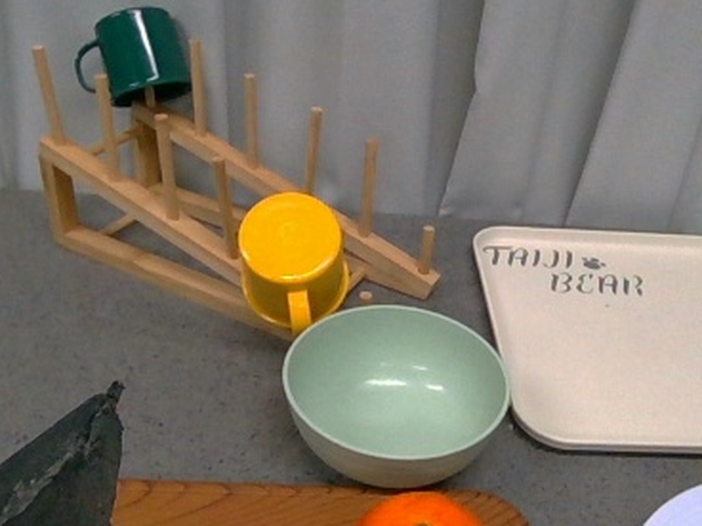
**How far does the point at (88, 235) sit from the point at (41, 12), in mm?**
199 mm

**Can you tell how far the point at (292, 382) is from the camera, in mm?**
459 mm

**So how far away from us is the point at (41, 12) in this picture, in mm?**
671 mm

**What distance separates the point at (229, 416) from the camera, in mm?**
502 mm

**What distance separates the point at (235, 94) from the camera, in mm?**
707 mm

